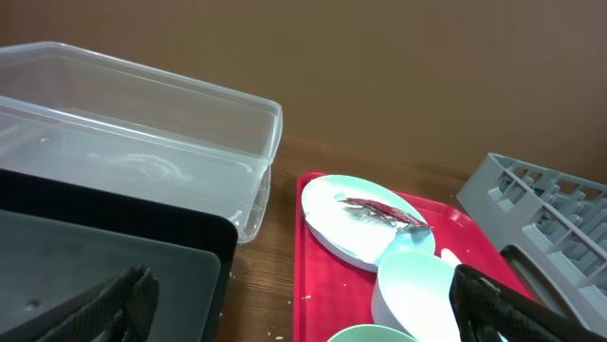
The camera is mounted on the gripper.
Query: What planar move lines the claw up with the bowl at (x=412, y=291), no forward motion?
(A) right by 11.7 centimeters, up by 18.8 centimeters (B) left by 11.7 centimeters, down by 18.8 centimeters (C) left by 11.7 centimeters, up by 18.8 centimeters (D) right by 11.7 centimeters, down by 18.8 centimeters
Result: (D)
Query: Work out how much the end effector should move sideways and vertically to point at the red tray at (x=308, y=296).
(A) right by 0.5 centimeters, up by 16.7 centimeters (B) right by 0.5 centimeters, down by 16.7 centimeters
Result: (B)
Query: Which lies nearer to the arm's fingertips, the black tray at (x=95, y=248) or the plate at (x=331, y=214)?
(A) the black tray (B) the plate
Result: (A)
Query: how far till the fingertips are even with the red tray at (x=308, y=296)
(A) 23.4 centimeters (B) 14.3 centimeters
Result: (B)
